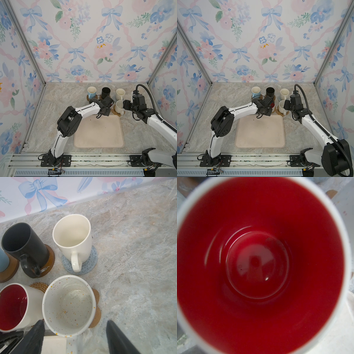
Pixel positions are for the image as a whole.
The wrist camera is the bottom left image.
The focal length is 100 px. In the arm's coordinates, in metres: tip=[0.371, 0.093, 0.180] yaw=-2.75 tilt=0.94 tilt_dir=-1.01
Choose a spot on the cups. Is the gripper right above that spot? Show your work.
Cups: pixel (84, 247)
Spot straight below the gripper: (83, 323)
Offset right in the image ≈ 0.006 m
Offset up in the image ≈ 0.128 m
Image right, in the arm's axes = (cos(yaw), sin(yaw)) = (cos(-2.75), sin(-2.75)) = (-0.924, -0.382)
Image up, in the arm's axes = (-sin(yaw), cos(yaw)) = (0.382, -0.924)
Move = offset right × image right + offset up × image up = 0.006 × (-0.924, -0.382) + 0.128 × (0.382, -0.924) = (0.043, -0.121) m
Target = tip + move = (0.371, 0.093) + (0.043, -0.121) = (0.414, -0.028) m
Distance to move = √(0.043² + (-0.121)²) = 0.128 m
Lined up (within 0.02 m)? 0.128 ≥ 0.02, so no
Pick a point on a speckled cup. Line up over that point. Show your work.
Speckled cup: pixel (69, 304)
Spot straight below the gripper: (83, 323)
Offset right in the image ≈ -0.045 m
Offset up in the image ≈ 0.038 m
Image right, in the arm's axes = (cos(yaw), sin(yaw)) = (cos(-2.75), sin(-2.75)) = (-0.924, -0.382)
Image up, in the arm's axes = (-sin(yaw), cos(yaw)) = (0.382, -0.924)
Move = offset right × image right + offset up × image up = -0.045 × (-0.924, -0.382) + 0.038 × (0.382, -0.924) = (0.056, -0.018) m
Target = tip + move = (0.371, 0.093) + (0.056, -0.018) = (0.427, 0.075) m
Distance to move = √(0.056² + (-0.018)²) = 0.059 m
Lined up before moving (within 0.02 m)? 0.059 ≥ 0.02, so no
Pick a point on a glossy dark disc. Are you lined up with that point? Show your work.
Glossy dark disc: pixel (50, 259)
Spot straight below the gripper: (83, 323)
Offset right in the image ≈ -0.107 m
Offset up in the image ≈ 0.161 m
Image right, in the arm's axes = (cos(yaw), sin(yaw)) = (cos(-2.75), sin(-2.75)) = (-0.924, -0.382)
Image up, in the arm's axes = (-sin(yaw), cos(yaw)) = (0.382, -0.924)
Move = offset right × image right + offset up × image up = -0.107 × (-0.924, -0.382) + 0.161 × (0.382, -0.924) = (0.160, -0.108) m
Target = tip + move = (0.371, 0.093) + (0.160, -0.108) = (0.531, -0.015) m
Distance to move = √(0.160² + (-0.108)²) = 0.193 m
Lined up (within 0.02 m)? 0.193 ≥ 0.02, so no
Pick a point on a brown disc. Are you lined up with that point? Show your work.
Brown disc: pixel (5, 273)
Spot straight below the gripper: (83, 323)
Offset right in the image ≈ -0.257 m
Offset up in the image ≈ 0.133 m
Image right, in the arm's axes = (cos(yaw), sin(yaw)) = (cos(-2.75), sin(-2.75)) = (-0.924, -0.382)
Image up, in the arm's axes = (-sin(yaw), cos(yaw)) = (0.382, -0.924)
Move = offset right × image right + offset up × image up = -0.257 × (-0.924, -0.382) + 0.133 × (0.382, -0.924) = (0.288, -0.025) m
Target = tip + move = (0.371, 0.093) + (0.288, -0.025) = (0.659, 0.068) m
Distance to move = √(0.288² + (-0.025)²) = 0.289 m
Lined up (within 0.02 m)? 0.289 ≥ 0.02, so no
